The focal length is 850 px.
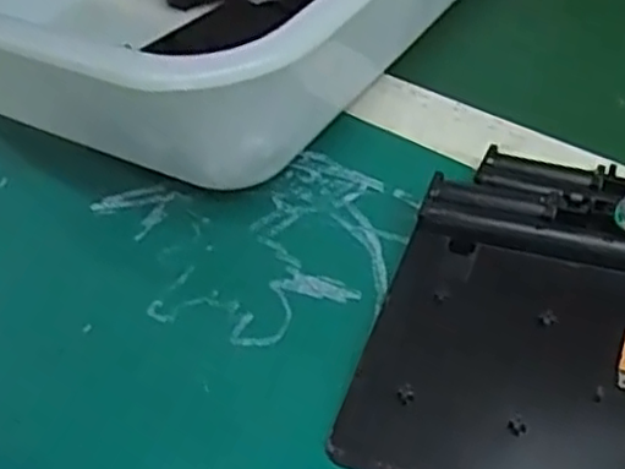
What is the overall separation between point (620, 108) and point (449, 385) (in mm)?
201

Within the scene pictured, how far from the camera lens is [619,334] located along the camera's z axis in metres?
0.298

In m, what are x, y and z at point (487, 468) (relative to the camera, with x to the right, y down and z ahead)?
(0.058, 0.078, 0.283)

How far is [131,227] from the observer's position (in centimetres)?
40.5

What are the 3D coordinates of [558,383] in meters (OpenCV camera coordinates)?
(0.086, 0.052, 0.294)

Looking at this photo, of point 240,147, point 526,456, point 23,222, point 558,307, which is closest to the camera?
point 526,456

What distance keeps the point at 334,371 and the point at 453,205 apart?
8.3 cm

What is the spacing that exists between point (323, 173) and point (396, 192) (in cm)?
3.9

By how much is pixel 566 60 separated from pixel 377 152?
13.1 cm

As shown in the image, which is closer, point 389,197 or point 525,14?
point 389,197

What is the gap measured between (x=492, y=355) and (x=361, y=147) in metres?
0.149

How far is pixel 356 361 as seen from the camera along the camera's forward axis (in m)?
0.328

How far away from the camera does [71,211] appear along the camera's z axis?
0.420 m

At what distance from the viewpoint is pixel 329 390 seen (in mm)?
321

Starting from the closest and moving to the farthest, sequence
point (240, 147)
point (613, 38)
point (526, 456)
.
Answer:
point (526, 456), point (240, 147), point (613, 38)

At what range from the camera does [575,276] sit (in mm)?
317

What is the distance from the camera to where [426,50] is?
0.471m

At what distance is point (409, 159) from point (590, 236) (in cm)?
11.0

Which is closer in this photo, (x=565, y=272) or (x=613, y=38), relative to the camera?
(x=565, y=272)

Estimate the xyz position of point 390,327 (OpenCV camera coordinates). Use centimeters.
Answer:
(3.1, 3.6, 32.9)

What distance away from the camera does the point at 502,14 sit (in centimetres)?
49.8

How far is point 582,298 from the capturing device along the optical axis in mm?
311
